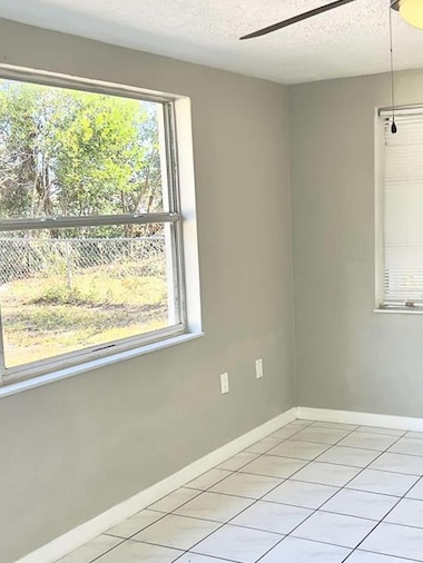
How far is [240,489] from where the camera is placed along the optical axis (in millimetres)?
3563

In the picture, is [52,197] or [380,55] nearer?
[52,197]

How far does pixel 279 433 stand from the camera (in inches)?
175

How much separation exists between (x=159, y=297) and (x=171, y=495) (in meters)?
1.01

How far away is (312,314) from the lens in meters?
4.63

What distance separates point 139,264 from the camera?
11.7ft

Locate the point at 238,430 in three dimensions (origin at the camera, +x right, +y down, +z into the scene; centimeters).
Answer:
(16, 88, 416)

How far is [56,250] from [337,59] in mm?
1814

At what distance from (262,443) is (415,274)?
1.40 m

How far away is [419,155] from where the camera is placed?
4.21 metres

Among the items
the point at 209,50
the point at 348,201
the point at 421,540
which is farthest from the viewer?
the point at 348,201

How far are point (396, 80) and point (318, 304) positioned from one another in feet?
4.77

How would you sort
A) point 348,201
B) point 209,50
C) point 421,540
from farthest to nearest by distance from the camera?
point 348,201 → point 209,50 → point 421,540

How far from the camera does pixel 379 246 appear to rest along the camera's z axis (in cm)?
437

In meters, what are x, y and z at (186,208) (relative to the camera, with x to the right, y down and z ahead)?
(-0.13, -0.38, 3.77)

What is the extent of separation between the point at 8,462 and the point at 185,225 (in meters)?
1.56

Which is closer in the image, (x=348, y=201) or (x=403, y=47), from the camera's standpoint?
(x=403, y=47)

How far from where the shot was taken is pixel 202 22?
2940mm

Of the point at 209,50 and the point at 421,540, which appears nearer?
the point at 421,540

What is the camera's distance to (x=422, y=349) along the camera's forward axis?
14.0ft

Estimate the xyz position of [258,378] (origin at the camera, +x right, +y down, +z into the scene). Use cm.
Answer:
(29, 60, 434)

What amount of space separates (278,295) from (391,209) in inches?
34.7

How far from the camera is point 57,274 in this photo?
311cm
